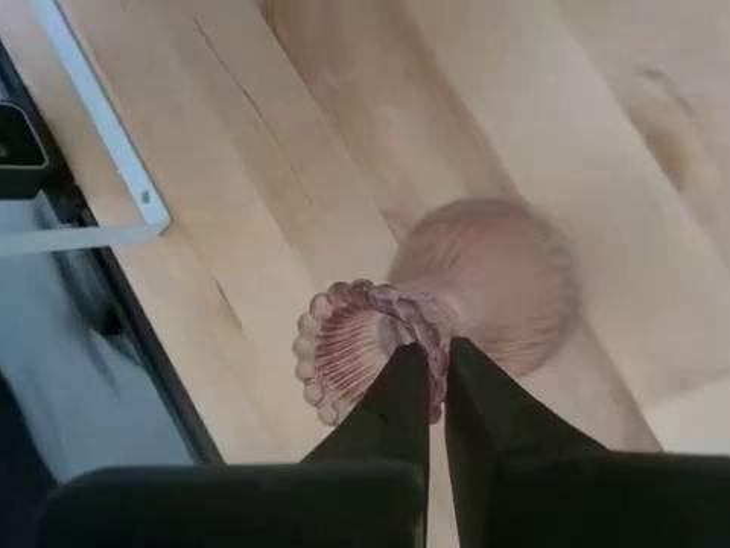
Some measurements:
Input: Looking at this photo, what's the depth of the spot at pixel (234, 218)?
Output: By my estimate, the spot at pixel (234, 218) is 236 mm from the camera.
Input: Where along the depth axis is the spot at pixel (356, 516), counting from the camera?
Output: Along the camera's viewing axis, the spot at pixel (356, 516) is 35 mm out.
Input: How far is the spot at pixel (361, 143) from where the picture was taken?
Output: The camera depth at the spot at pixel (361, 143) is 201 mm.
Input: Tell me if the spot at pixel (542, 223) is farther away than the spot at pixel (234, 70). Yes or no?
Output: no
